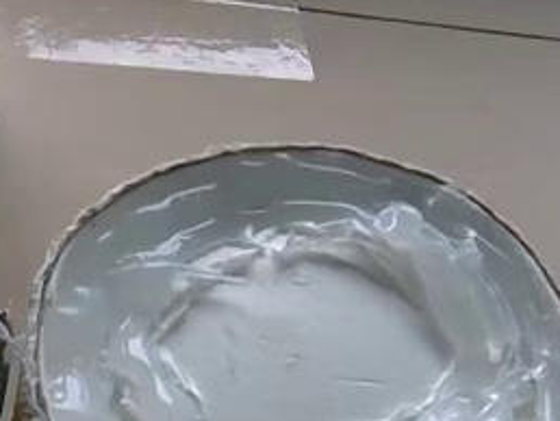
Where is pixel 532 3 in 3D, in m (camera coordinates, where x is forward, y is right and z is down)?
(0.277, 0.080, -0.066)

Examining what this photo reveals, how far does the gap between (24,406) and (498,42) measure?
21.7cm

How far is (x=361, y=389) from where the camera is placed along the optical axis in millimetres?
84

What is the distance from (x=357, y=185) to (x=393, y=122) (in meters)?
0.14

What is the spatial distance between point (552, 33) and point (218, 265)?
215 millimetres

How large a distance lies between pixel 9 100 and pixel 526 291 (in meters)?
0.15

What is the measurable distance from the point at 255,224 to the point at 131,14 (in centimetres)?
16.4

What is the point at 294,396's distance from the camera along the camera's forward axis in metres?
0.08

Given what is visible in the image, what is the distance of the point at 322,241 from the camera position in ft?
0.29

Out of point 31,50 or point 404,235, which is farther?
point 31,50

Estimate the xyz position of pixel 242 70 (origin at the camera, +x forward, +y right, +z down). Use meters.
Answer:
(0.229, -0.010, -0.037)

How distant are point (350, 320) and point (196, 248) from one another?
18 millimetres

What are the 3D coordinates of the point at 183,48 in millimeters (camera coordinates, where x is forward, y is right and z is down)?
(230, -26, -43)

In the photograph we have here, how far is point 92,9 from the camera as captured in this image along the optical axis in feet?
0.77

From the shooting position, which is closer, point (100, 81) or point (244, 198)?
point (244, 198)

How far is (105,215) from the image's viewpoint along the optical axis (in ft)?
0.27

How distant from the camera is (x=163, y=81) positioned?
220 millimetres

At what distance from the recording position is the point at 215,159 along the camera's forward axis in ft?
0.29

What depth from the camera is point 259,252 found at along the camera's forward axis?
8.5 centimetres

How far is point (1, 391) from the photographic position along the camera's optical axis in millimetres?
94
